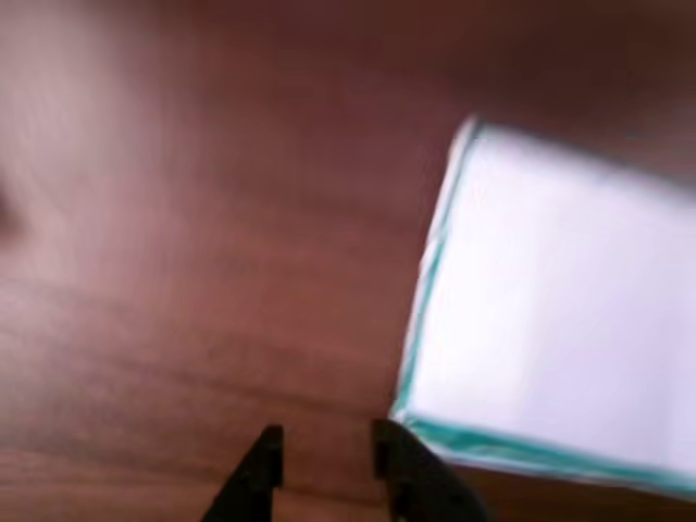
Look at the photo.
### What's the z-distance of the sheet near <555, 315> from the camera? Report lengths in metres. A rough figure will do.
Around 0.21 metres

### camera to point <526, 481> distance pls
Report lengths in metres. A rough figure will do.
Around 0.20 metres

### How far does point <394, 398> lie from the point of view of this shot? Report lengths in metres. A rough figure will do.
Around 0.19 metres

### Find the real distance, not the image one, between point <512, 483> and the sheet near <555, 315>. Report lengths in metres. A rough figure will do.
Around 0.09 metres

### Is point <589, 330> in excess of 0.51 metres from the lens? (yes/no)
No

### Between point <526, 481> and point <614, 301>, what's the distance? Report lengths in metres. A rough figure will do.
Around 0.11 metres

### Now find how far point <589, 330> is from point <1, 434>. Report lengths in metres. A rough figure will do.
Around 0.30 metres

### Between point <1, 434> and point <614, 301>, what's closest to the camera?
Point <1, 434>

